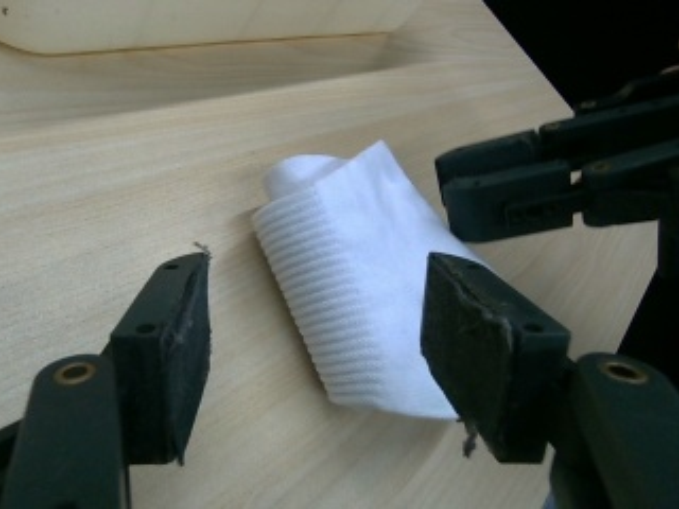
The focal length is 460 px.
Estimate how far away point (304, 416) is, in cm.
15.4
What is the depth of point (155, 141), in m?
0.177
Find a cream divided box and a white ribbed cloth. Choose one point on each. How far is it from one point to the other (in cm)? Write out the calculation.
Cream divided box: pixel (49, 26), depth ≈ 15.0 cm
White ribbed cloth: pixel (351, 227), depth ≈ 15.4 cm
Offset in the image plane ≈ 11.9 cm
Depth offset = 15.4 - 15.0 = 0.4 cm
Distance = √(offset in the image plane² + depth offset²) = √(11.9² + 0.4²) = 11.9 cm
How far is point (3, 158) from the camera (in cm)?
14.4
